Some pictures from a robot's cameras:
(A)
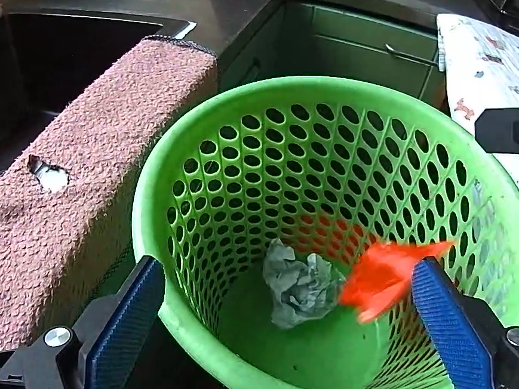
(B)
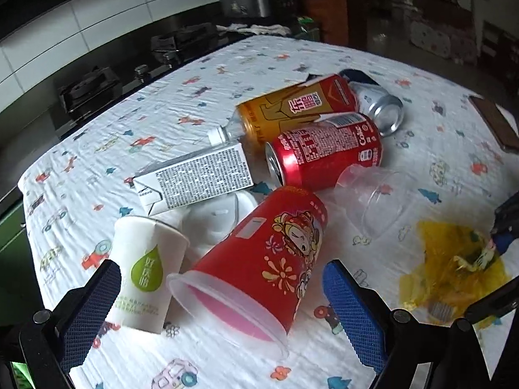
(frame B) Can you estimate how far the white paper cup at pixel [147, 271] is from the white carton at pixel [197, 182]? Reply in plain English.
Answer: The distance from the white carton at pixel [197, 182] to the white paper cup at pixel [147, 271] is 94 mm.
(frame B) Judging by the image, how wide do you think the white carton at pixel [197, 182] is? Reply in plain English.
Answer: Edge to edge, the white carton at pixel [197, 182] spans 44 mm.
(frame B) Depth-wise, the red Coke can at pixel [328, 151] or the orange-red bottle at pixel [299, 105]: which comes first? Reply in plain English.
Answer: Between the orange-red bottle at pixel [299, 105] and the red Coke can at pixel [328, 151], the nearer to the camera turns out to be the red Coke can.
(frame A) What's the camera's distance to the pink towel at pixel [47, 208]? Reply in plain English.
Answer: The z-distance from the camera to the pink towel at pixel [47, 208] is 208 mm.
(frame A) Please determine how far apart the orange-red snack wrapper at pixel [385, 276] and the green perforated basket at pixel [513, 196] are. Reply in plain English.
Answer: The direct distance between the orange-red snack wrapper at pixel [385, 276] and the green perforated basket at pixel [513, 196] works out to 116 mm.
